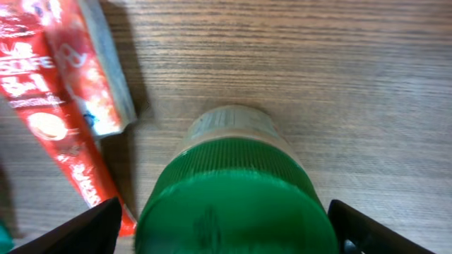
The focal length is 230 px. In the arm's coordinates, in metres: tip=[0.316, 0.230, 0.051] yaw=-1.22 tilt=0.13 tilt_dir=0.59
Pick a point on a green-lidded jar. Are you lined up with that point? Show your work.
Green-lidded jar: at (234, 204)
Where the gripper would land: (226, 151)
Error right in the image ≈ 0.004 m
Error up in the image ≈ 0.019 m (measured in the arm's xy plane; from this camera angle, the point appears below the landing spot)
Image right, in the arm's axes = (cos(yaw), sin(yaw)) = (cos(-1.22), sin(-1.22)) = (0.344, -0.939)
Image up, in the arm's axes = (-sin(yaw), cos(yaw)) = (0.939, 0.344)
Move = error right · image right + error up · image up = 0.004 · (0.344, -0.939) + 0.019 · (0.939, 0.344) = (0.019, 0.003) m
New position = tip + move = (0.316, 0.230) + (0.019, 0.003) = (0.335, 0.233) m
Length of the move = √(0.019² + 0.003²) = 0.019 m
Lined up (within 0.02 m)? 0.019 < 0.02, so yes
